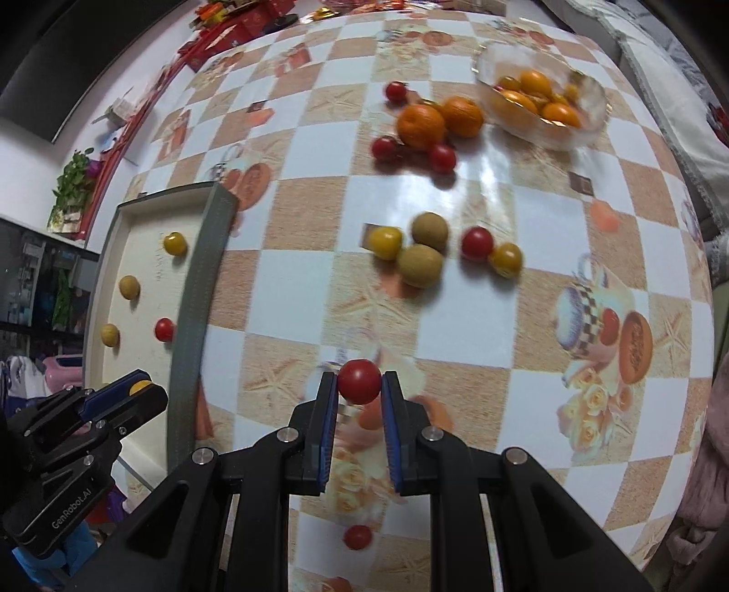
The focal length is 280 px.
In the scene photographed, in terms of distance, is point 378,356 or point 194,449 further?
point 194,449

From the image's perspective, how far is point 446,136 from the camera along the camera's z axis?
7.38 inches

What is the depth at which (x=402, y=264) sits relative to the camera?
0.160m

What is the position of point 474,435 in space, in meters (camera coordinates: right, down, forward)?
(0.072, 0.077, 0.151)

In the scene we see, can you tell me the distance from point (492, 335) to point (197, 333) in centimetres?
21.7

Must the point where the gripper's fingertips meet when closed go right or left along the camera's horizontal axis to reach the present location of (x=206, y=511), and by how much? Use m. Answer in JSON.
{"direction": "left", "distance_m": 0.035}

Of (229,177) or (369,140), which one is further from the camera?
(229,177)

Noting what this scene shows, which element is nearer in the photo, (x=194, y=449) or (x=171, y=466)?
(x=171, y=466)

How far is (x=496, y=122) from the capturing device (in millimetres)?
166

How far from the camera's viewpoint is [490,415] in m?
0.151

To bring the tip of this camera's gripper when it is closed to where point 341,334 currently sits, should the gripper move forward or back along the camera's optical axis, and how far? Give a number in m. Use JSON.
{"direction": "forward", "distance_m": 0.054}

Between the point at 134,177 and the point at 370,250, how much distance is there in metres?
0.408

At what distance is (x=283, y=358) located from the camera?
0.190 meters

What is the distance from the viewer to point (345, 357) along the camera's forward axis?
0.180m

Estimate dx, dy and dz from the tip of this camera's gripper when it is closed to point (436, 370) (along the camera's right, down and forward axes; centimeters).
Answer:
(4.7, 0.0, 3.5)

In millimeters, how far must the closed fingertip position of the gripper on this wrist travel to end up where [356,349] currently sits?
51

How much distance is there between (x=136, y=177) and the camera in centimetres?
29.4

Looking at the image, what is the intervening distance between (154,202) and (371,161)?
0.240 metres

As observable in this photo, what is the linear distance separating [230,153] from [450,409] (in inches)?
12.32

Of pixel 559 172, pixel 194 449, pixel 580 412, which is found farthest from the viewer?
pixel 194 449

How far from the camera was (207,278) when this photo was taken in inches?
8.01

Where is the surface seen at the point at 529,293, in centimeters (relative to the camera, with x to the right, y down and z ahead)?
(11.1, -1.1, 15.6)

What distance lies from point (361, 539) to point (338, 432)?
81 millimetres

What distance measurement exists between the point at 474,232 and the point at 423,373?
91 mm

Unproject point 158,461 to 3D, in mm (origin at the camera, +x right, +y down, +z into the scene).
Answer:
(-210, 158, 207)

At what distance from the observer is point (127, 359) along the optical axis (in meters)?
0.233

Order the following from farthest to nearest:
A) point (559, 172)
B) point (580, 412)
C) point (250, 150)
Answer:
1. point (250, 150)
2. point (559, 172)
3. point (580, 412)
